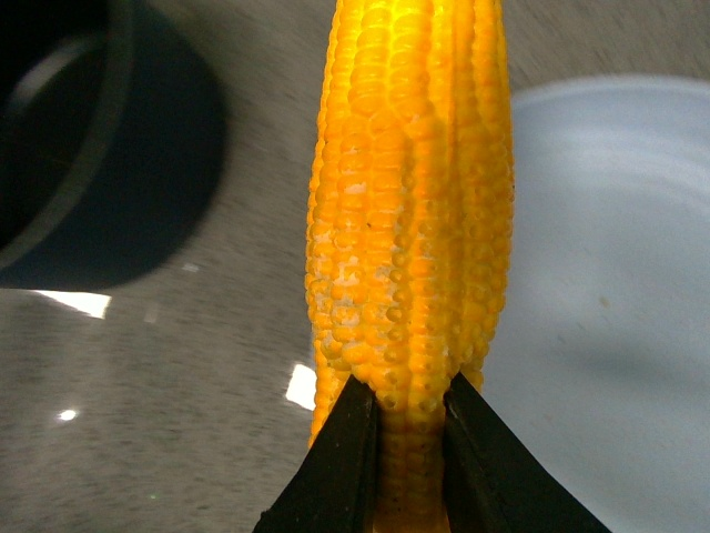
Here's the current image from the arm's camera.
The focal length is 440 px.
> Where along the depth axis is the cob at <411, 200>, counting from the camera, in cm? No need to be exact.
In camera coordinates, the cob at <411, 200> has a depth of 8cm.
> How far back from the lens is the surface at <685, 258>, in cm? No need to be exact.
The distance between the lens and the surface at <685, 258> is 18cm.
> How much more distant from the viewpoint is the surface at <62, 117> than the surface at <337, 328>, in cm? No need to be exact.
The distance from the camera to the surface at <62, 117> minus the distance to the surface at <337, 328> comes out to 18cm.
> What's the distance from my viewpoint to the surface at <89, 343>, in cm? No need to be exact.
Relative to the camera, the surface at <89, 343> sits at a depth of 25cm.
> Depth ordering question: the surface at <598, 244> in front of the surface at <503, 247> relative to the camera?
Nope.
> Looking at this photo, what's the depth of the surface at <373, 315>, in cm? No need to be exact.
As far as I can tell, the surface at <373, 315> is 8cm from the camera.
